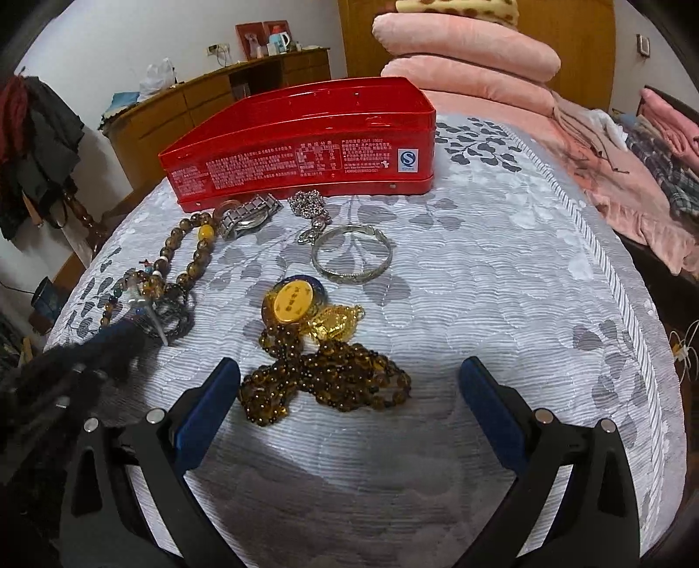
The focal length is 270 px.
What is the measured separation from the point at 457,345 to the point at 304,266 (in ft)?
0.322

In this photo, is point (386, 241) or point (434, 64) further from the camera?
point (434, 64)

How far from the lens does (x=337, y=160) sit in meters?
0.182

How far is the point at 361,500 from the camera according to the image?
0.079 metres

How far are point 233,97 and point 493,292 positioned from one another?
6.488ft

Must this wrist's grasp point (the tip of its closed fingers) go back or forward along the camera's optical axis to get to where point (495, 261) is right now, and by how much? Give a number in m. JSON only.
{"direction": "forward", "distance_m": 0.019}

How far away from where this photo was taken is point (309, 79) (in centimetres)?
190.6

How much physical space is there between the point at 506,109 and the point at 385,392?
0.904 meters

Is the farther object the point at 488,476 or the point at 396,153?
the point at 396,153

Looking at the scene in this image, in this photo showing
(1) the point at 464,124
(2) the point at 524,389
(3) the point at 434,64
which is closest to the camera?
(2) the point at 524,389

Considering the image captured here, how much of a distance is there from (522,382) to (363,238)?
12.5cm

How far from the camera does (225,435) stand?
0.324ft

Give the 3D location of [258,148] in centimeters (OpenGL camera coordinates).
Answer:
(-6.9, 10.5, -17.6)

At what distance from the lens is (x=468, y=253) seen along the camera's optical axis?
0.506 feet

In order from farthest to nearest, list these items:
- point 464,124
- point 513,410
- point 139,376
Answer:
point 464,124 > point 139,376 > point 513,410

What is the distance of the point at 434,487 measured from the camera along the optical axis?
0.078 metres

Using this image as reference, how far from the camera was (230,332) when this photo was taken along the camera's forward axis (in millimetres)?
134

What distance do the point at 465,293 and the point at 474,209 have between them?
0.083 meters

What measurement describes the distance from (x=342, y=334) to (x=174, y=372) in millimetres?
96

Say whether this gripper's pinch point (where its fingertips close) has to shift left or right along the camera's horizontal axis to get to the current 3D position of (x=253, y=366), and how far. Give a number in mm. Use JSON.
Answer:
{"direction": "left", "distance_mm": 49}

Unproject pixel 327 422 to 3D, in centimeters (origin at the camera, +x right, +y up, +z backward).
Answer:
(-0.9, -5.6, -10.2)

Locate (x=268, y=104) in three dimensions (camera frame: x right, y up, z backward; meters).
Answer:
(-0.125, 0.276, -0.325)

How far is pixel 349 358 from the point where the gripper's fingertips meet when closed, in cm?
2.4

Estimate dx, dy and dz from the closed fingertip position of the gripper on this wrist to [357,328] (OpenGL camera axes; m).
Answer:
(0.002, 0.016, -0.001)

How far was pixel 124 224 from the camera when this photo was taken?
24.4 cm

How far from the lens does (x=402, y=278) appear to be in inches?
5.80

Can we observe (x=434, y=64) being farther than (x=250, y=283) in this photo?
Yes
